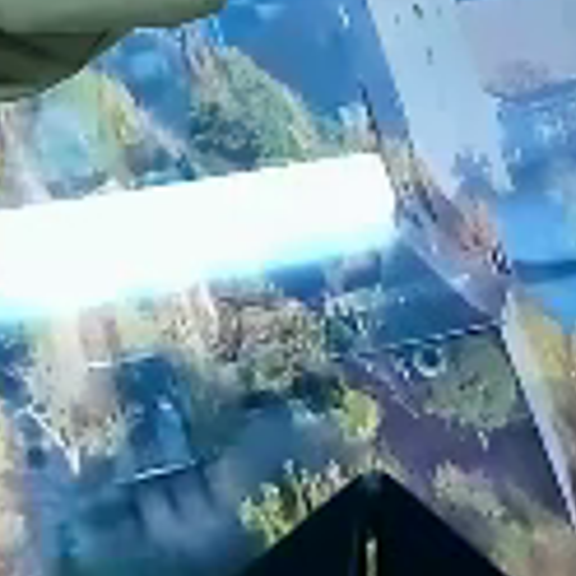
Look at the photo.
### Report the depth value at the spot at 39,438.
Maybe 45.7 centimetres.

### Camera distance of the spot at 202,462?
Close to 47.0 centimetres.

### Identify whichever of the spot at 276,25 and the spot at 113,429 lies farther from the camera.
The spot at 276,25 is further.

